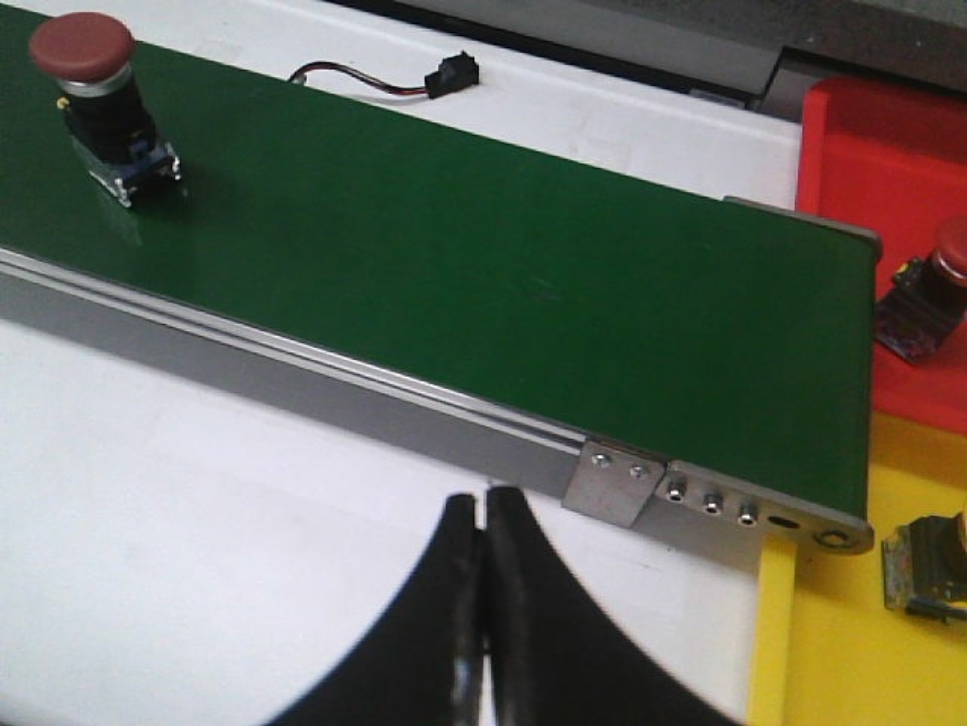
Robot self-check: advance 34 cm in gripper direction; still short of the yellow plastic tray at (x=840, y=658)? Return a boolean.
false
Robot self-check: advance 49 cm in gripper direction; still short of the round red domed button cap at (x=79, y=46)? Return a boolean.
false
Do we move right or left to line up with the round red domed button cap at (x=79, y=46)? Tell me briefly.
Left, as far as I can tell.
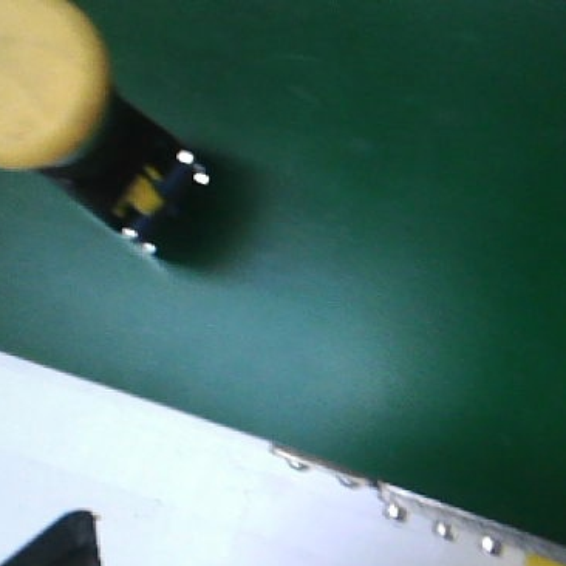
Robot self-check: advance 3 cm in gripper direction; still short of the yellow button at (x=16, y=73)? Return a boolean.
true
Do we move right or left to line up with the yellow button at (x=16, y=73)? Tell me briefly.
Left, as far as I can tell.
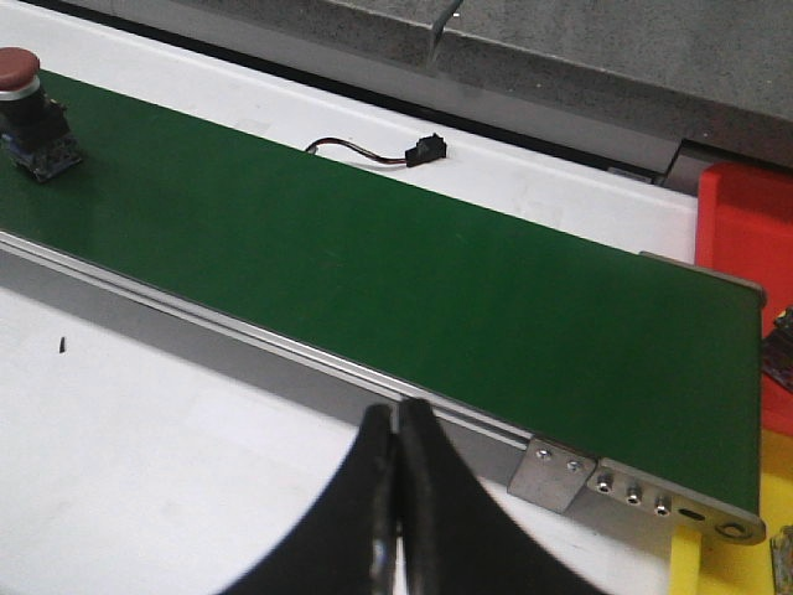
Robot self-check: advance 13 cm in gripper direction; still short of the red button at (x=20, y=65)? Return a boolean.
true
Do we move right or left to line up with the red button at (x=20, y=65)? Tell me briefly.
Left, as far as I can tell.
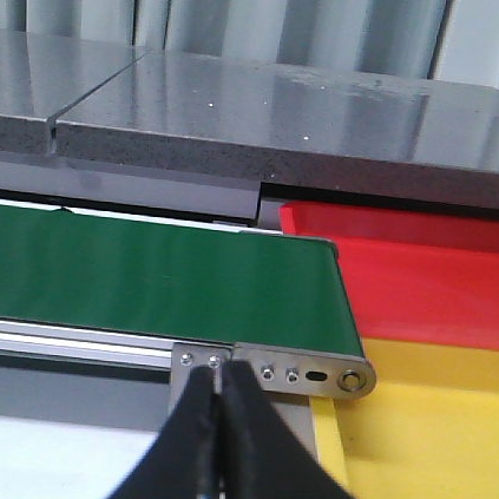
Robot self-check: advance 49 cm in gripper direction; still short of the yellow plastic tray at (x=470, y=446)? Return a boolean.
false
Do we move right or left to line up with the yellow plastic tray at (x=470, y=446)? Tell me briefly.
Right, as far as I can tell.
